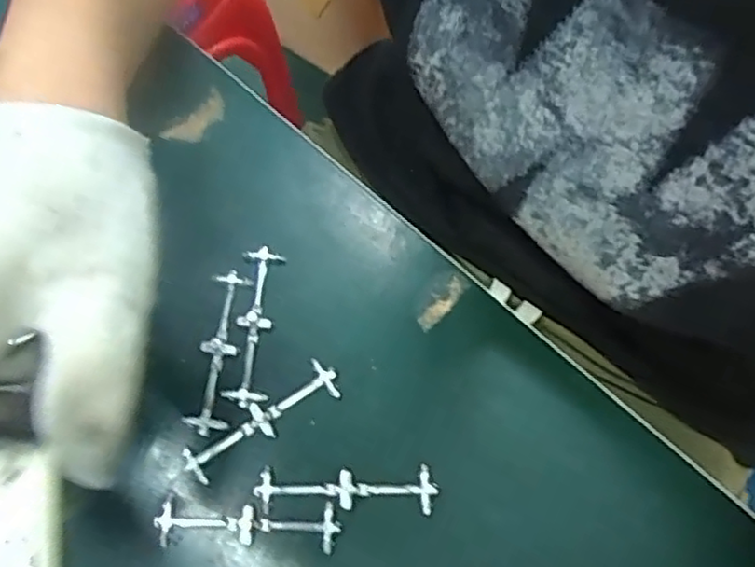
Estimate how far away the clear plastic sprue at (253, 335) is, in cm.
29.0
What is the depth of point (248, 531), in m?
0.259
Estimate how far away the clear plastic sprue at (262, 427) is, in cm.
27.5
